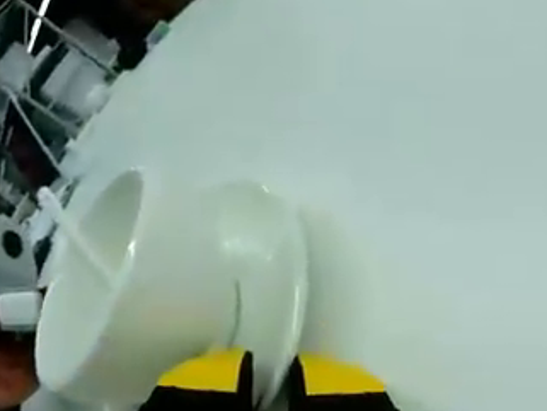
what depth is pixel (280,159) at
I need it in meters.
~0.207 meters.
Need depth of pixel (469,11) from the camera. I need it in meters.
~0.154 meters.
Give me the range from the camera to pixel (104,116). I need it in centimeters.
~100.3 centimeters.
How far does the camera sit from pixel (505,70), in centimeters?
~12.3 centimeters.
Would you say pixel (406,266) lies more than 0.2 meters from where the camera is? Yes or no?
No.
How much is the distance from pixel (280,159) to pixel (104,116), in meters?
~0.984 meters.
